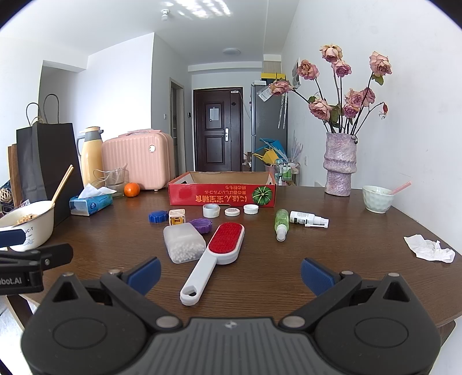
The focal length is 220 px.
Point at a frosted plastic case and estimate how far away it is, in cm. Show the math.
Pixel: (185, 244)
Opposite edges: (166, 246), (203, 238)
Size in the image = √((203 - 166)² + (246 - 238)²) = 38 px
Actual size ≈ 6.7 cm
Depth = focal length · actual size / size in the image = 220 · 6.7 / 38 = 38.8 cm
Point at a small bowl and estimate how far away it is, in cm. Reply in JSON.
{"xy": [377, 199], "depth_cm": 55.2}
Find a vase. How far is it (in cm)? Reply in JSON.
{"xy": [340, 145], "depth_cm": 68.9}
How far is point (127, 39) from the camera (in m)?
2.28
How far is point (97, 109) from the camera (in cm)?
270.8
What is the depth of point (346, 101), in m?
0.58
